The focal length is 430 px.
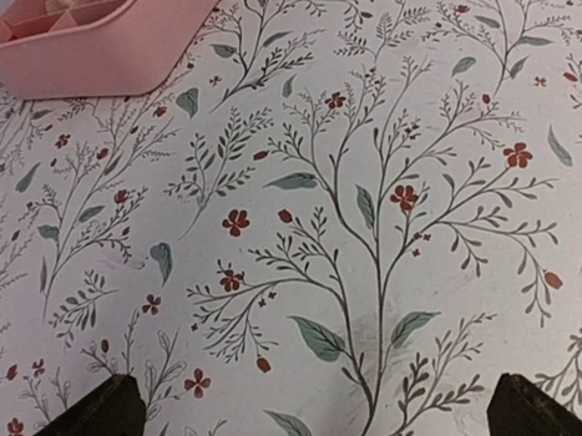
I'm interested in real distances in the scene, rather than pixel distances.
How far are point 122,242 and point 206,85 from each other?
0.454 ft

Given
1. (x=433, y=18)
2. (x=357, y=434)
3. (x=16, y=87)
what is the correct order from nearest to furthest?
(x=357, y=434) < (x=433, y=18) < (x=16, y=87)

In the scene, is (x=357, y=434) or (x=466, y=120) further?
(x=466, y=120)

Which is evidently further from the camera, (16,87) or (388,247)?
(16,87)

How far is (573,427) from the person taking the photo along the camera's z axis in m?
0.063

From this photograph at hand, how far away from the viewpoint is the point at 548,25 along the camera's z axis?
0.267 meters

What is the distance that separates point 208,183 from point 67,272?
11.4cm

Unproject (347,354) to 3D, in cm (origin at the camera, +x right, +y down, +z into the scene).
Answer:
(2.6, 6.4, 19.2)

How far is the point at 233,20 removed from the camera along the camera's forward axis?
1.167 ft

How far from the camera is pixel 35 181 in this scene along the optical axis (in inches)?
12.37

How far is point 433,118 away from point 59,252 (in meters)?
0.265

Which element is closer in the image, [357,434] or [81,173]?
[357,434]

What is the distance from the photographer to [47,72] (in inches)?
12.55

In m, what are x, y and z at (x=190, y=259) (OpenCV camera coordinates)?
(-0.058, 0.024, 0.239)

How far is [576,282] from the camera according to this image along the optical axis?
0.177 meters

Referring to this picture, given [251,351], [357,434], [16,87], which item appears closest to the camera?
[357,434]

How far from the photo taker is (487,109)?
9.48 inches

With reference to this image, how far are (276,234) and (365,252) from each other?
0.166ft

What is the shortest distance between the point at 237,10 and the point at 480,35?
22.1cm

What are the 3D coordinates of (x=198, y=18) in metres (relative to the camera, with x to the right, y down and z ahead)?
(-0.086, -0.181, 0.352)

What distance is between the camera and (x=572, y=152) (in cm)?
21.1

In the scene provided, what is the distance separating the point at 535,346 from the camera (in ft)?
0.555

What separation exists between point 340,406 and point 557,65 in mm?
262
